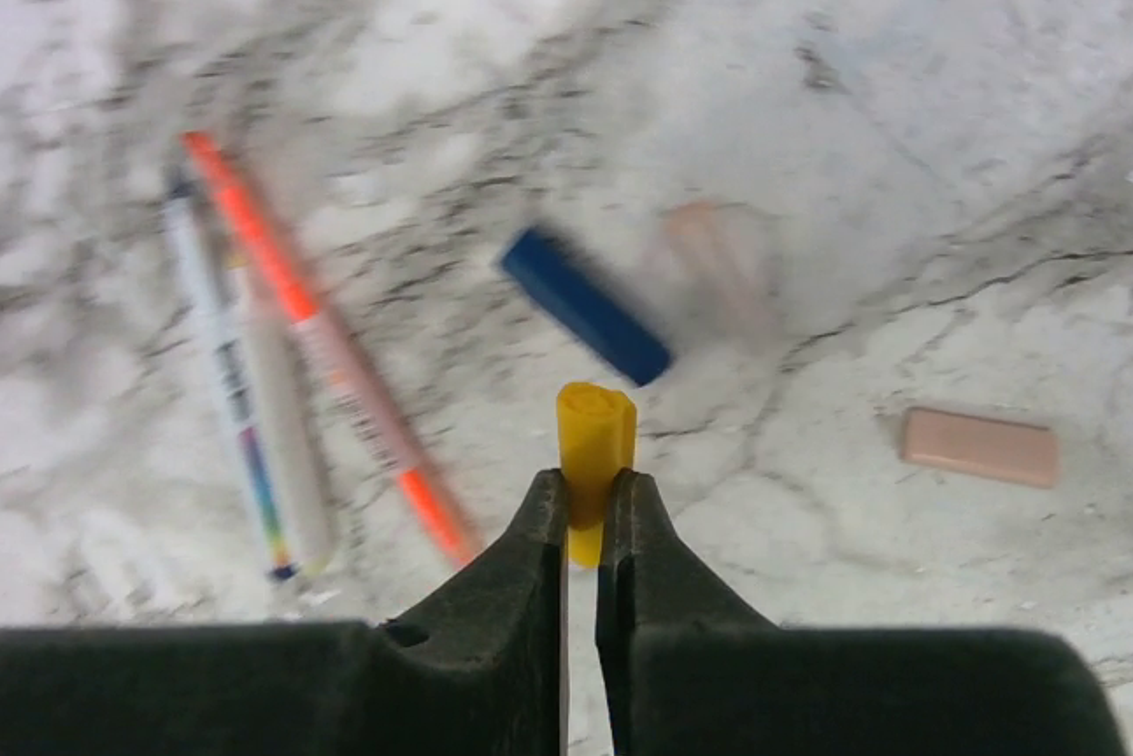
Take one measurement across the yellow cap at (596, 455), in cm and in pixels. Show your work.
Real span ~ 3.3 cm
Edges: (596, 386), (596, 563)
Span in the image = 563 - 386 = 177 px
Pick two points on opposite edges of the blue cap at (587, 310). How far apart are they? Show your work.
Real span ~ 4.1 cm
Edges: (516, 241), (655, 378)
Span in the image = sqrt((655 - 516)**2 + (378 - 241)**2) = 195 px
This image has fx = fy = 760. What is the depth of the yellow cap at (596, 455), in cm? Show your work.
Depth = focal length * real span / span in the image = 760 * 3.3 / 177 = 14.2 cm
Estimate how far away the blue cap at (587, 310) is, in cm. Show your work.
Depth = focal length * real span / span in the image = 760 * 4.1 / 195 = 16.0 cm
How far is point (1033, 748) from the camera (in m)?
0.031
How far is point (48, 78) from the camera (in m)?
0.166
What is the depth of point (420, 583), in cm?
24.3
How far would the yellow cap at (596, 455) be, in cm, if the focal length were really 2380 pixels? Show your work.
Depth = focal length * real span / span in the image = 2380 * 3.3 / 177 = 44.4 cm
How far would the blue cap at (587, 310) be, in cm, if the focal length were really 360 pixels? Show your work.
Depth = focal length * real span / span in the image = 360 * 4.1 / 195 = 7.6 cm
